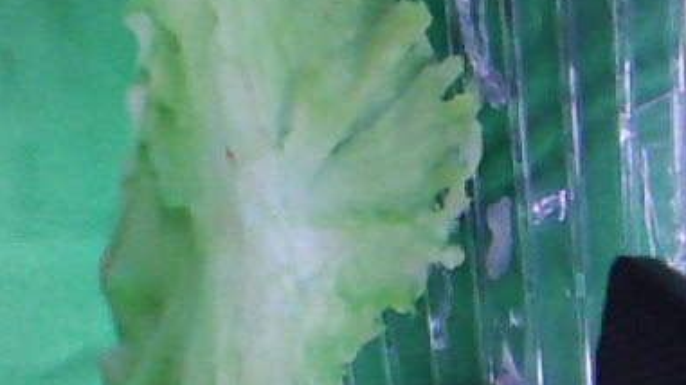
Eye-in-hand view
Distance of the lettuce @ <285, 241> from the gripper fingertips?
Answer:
It measures 0.051 m.
